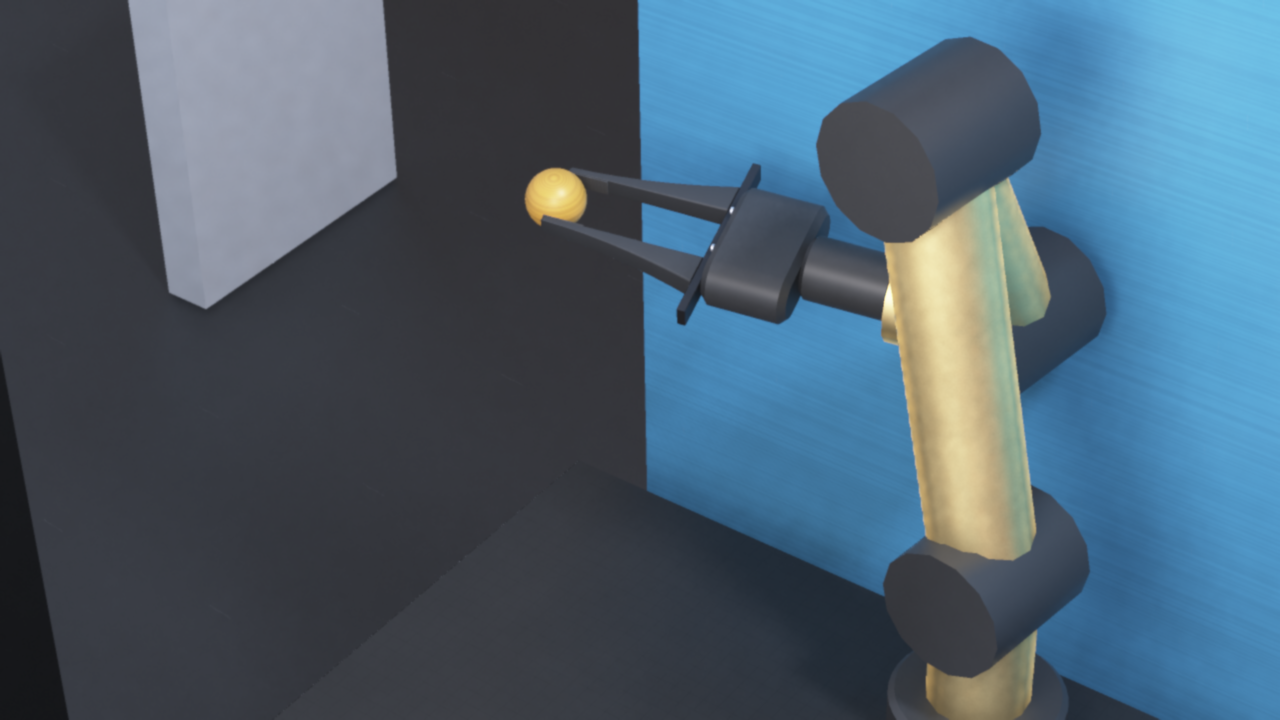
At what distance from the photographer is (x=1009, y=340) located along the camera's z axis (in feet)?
5.298

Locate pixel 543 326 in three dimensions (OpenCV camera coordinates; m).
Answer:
(-0.123, -0.043, 3.615)

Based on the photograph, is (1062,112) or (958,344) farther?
(1062,112)

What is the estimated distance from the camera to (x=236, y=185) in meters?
3.616

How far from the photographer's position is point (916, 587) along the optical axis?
1680 mm

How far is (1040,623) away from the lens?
1692 millimetres

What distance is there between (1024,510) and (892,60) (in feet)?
1.018

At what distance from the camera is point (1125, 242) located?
5.714 feet

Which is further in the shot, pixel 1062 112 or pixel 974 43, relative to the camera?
pixel 1062 112

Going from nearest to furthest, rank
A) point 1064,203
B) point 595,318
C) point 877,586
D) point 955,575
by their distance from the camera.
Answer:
point 955,575, point 1064,203, point 877,586, point 595,318

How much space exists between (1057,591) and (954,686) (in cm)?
9.0

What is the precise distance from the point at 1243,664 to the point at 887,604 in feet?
0.967

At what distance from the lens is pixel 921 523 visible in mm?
1976

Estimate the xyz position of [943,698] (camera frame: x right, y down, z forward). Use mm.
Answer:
(186, 208, 1733)

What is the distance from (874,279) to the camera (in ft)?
5.742

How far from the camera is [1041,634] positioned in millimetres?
1959

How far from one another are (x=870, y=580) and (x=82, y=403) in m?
1.698

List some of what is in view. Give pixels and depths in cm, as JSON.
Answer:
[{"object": "ball", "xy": [556, 196], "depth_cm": 181.2}]
